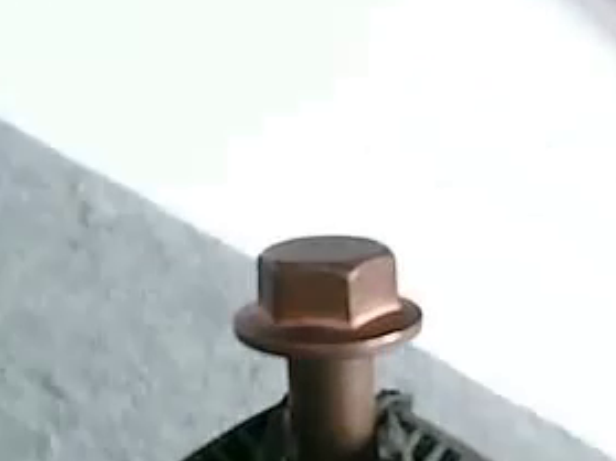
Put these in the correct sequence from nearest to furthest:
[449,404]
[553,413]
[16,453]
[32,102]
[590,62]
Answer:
[16,453] < [32,102] < [590,62] < [449,404] < [553,413]

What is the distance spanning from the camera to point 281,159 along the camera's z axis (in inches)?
19.05

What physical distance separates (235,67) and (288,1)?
3.8cm

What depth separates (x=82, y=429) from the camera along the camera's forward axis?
0.32 metres

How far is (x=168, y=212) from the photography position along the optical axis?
48.6 centimetres

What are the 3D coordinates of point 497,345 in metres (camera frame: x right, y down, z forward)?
(0.113, 0.068, 0.583)

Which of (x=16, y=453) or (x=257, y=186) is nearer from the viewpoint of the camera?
(x=16, y=453)

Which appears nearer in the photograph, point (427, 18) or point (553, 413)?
point (427, 18)

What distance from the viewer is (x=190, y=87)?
0.45m

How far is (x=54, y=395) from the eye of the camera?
0.32 meters

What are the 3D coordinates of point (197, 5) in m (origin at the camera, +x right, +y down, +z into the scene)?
(-0.047, -0.095, 0.435)

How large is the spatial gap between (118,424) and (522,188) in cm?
27.2

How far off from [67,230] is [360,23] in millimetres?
159

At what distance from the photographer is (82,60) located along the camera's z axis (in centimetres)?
43.9

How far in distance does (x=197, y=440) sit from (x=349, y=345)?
0.26m

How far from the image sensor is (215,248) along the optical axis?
49.0 cm

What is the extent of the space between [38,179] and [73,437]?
14.7 centimetres

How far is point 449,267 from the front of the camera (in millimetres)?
542

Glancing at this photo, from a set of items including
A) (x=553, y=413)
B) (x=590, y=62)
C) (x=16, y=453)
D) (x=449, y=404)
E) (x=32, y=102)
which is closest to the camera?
(x=16, y=453)

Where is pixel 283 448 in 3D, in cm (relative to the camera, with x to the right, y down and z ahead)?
(-0.3, 2.6, 11.7)

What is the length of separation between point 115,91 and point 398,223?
6.27 inches

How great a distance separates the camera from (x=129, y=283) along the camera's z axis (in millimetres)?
410
